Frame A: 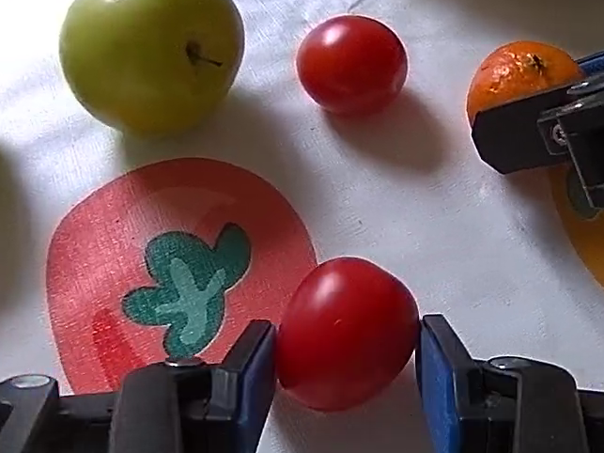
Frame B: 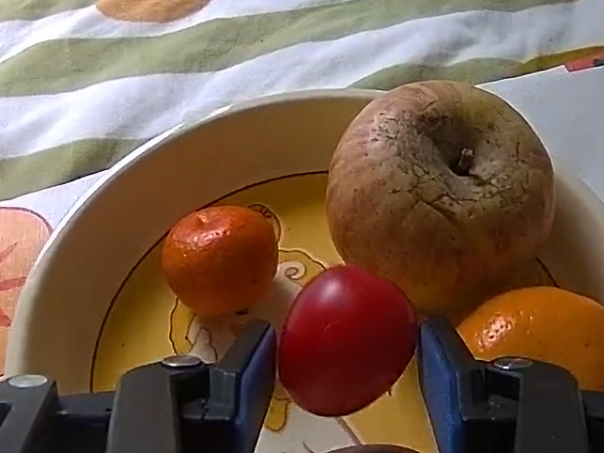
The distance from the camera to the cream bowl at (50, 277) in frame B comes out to 0.208 m.
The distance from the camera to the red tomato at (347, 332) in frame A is 0.137 m.
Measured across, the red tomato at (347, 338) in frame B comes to 0.027 m.
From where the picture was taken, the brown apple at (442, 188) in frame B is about 0.191 m away.
